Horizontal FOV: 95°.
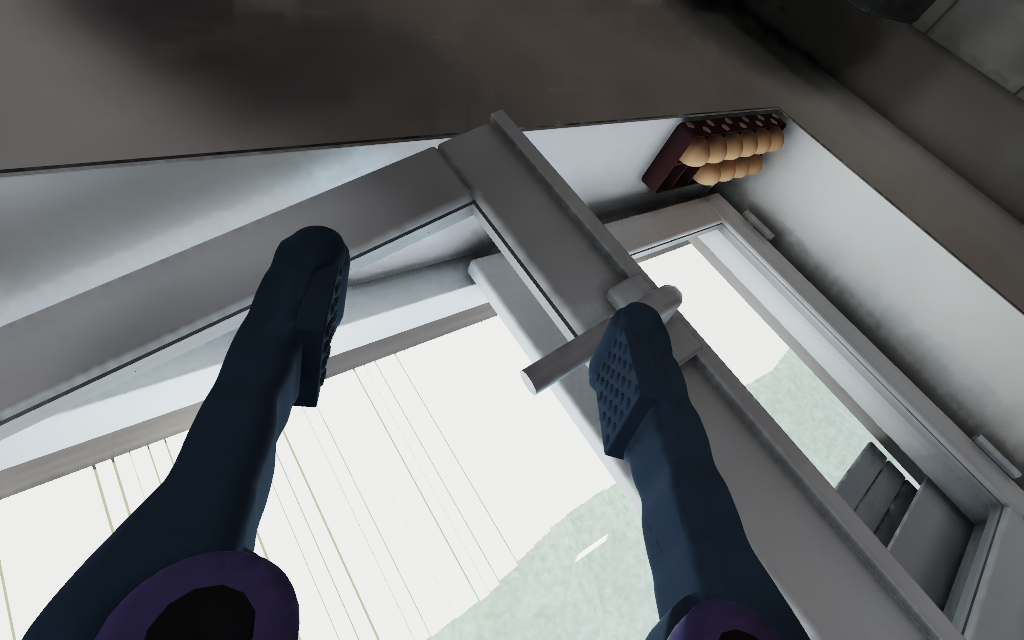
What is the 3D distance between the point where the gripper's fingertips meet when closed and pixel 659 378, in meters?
0.052

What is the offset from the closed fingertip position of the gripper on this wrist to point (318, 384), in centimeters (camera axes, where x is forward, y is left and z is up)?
(-3.6, 3.2, -1.6)

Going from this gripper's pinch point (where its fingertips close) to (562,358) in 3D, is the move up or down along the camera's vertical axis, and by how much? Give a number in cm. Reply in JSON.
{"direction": "down", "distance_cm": 2.3}

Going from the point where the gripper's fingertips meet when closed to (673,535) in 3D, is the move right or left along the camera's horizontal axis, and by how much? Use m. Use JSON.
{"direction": "right", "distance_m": 0.038}

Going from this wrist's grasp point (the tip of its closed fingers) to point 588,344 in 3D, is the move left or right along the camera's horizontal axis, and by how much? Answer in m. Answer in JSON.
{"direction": "right", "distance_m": 0.052}

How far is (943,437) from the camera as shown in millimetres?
717

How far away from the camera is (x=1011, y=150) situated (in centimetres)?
92.7

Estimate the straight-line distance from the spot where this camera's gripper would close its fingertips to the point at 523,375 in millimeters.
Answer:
130

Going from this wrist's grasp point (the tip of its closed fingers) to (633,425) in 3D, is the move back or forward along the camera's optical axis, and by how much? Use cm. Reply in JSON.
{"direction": "back", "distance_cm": 2.4}

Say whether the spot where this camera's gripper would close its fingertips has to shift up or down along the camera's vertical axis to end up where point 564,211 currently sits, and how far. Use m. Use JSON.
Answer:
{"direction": "up", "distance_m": 0.084}

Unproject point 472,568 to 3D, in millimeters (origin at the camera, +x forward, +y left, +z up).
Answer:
(3018, 253, -1589)

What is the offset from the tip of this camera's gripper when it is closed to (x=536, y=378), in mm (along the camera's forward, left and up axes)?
(118, -22, -34)

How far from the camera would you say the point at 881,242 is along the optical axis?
0.774 m

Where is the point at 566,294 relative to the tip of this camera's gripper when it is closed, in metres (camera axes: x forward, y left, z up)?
(0.205, -0.048, 0.016)

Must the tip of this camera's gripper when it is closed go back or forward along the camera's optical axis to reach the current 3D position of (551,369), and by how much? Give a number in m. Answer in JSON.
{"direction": "forward", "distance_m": 0.121}

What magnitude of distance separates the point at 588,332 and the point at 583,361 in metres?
0.017

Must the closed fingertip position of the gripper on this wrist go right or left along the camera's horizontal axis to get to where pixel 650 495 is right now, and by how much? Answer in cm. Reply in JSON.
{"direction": "right", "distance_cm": 3.8}

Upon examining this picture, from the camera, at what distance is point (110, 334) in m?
0.307

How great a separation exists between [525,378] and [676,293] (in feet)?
0.350
